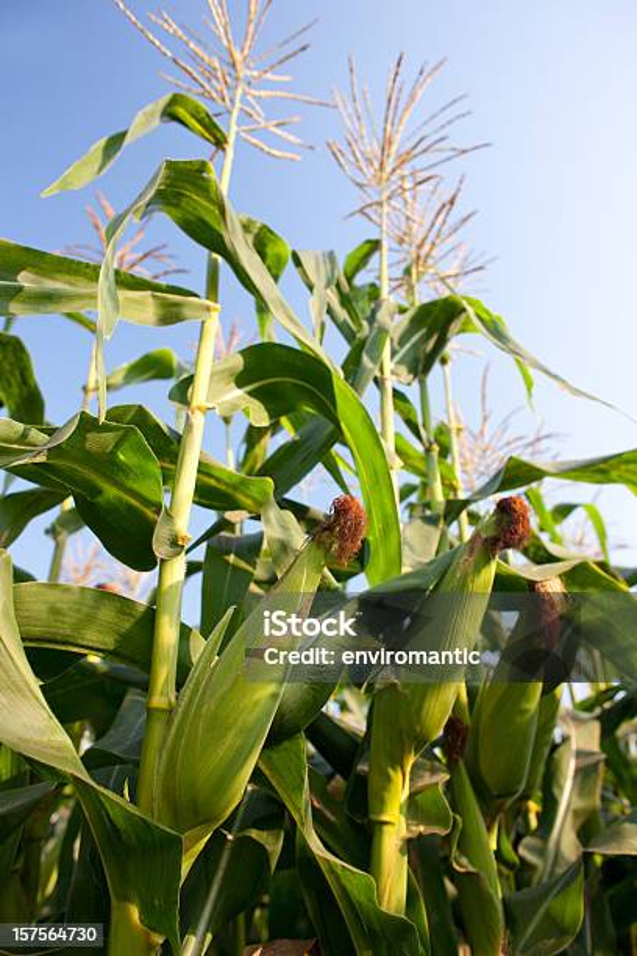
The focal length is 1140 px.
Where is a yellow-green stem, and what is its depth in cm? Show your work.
Position in the image: (181, 522)
Edges: (144, 809), (238, 85)
Size in the image = √((238 − 144)² + (809 − 85)²) = 730 px
Real size ≈ 75.0 cm
Distance = focal length × real size ÷ size in the image = 1140 × 75.0 ÷ 730 = 117.1 cm
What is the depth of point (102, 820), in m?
1.031
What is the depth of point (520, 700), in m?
1.288
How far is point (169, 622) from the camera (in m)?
1.160
